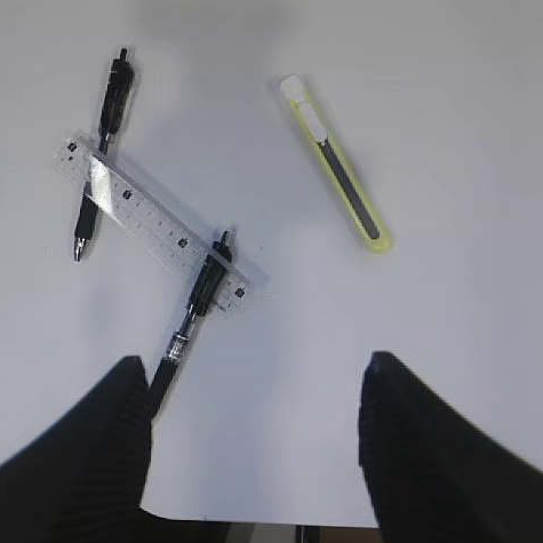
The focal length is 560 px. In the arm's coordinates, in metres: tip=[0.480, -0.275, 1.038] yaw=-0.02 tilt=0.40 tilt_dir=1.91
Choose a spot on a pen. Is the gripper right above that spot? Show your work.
Pen: at (122, 73)
Going straight down, the gripper lands at: (298, 272)
Error right in the picture: about -0.119 m
Error up in the picture: about 0.132 m
Picture right, in the arm's axes = (cos(yaw), sin(yaw)) = (cos(-0.02), sin(-0.02)) = (1.000, -0.020)
Picture up, in the arm's axes = (-sin(yaw), cos(yaw)) = (0.020, 1.000)
Move = error right * picture right + error up * picture up = -0.119 * (1.000, -0.020) + 0.132 * (0.020, 1.000) = (-0.116, 0.134) m
Goal = tip + move = (0.480, -0.275) + (-0.116, 0.134) = (0.364, -0.141) m
Length of the move = sqrt((-0.116)^2 + 0.134^2) = 0.177 m
Lined up (within 0.02 m)? 0.177 >= 0.02, so no
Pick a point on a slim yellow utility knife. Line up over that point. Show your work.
Slim yellow utility knife: at (324, 142)
Going straight down, the gripper lands at: (298, 272)
Error right in the picture: about 0.015 m
Error up in the picture: about 0.083 m
Picture right, in the arm's axes = (cos(yaw), sin(yaw)) = (cos(-0.02), sin(-0.02)) = (1.000, -0.020)
Picture up, in the arm's axes = (-sin(yaw), cos(yaw)) = (0.020, 1.000)
Move = error right * picture right + error up * picture up = 0.015 * (1.000, -0.020) + 0.083 * (0.020, 1.000) = (0.017, 0.083) m
Goal = tip + move = (0.480, -0.275) + (0.017, 0.083) = (0.497, -0.192) m
Length of the move = sqrt(0.017^2 + 0.083^2) = 0.085 m
Lined up before the move (within 0.02 m)? 0.085 >= 0.02, so no
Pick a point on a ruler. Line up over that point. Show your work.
Ruler: at (118, 191)
Going straight down, the gripper lands at: (298, 272)
Error right in the picture: about -0.120 m
Error up in the picture: about 0.054 m
Picture right, in the arm's axes = (cos(yaw), sin(yaw)) = (cos(-0.02), sin(-0.02)) = (1.000, -0.020)
Picture up, in the arm's axes = (-sin(yaw), cos(yaw)) = (0.020, 1.000)
Move = error right * picture right + error up * picture up = -0.120 * (1.000, -0.020) + 0.054 * (0.020, 1.000) = (-0.119, 0.056) m
Goal = tip + move = (0.480, -0.275) + (-0.119, 0.056) = (0.361, -0.219) m
Length of the move = sqrt((-0.119)^2 + 0.056^2) = 0.132 m
Lined up before the move (within 0.02 m)? 0.132 >= 0.02, so no
